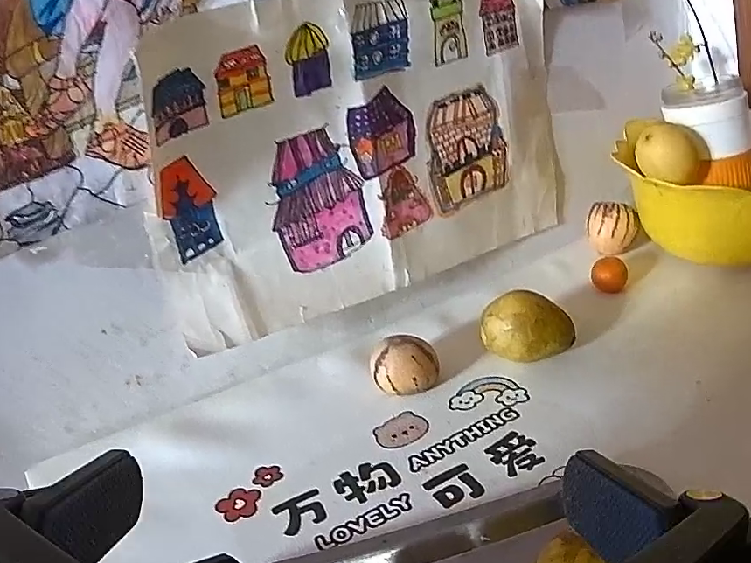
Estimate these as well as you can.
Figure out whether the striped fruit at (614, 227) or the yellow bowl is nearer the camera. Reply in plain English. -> That's the yellow bowl.
